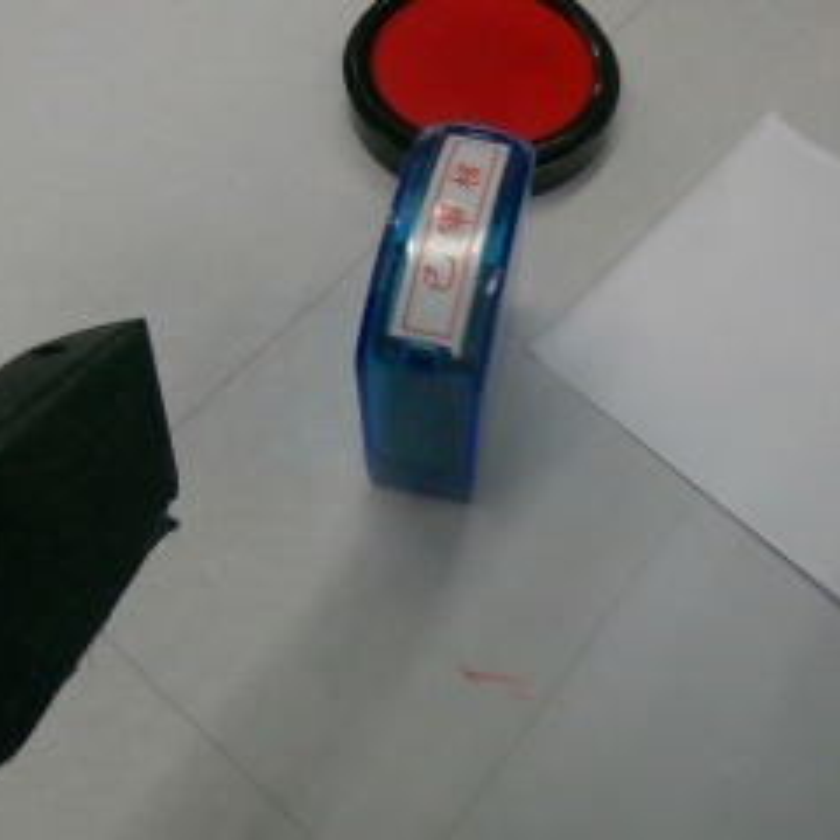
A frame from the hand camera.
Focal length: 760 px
0.7 cm of clearance, enough for the blue translucent rectangular plastic cap near (x=425, y=351)? Answer: No
Who's farther from the camera here, the paper near (x=754, y=344) or the blue translucent rectangular plastic cap near (x=425, y=351)? Answer: The paper
How long is the blue translucent rectangular plastic cap near (x=425, y=351) please? Answer: 6.8 cm
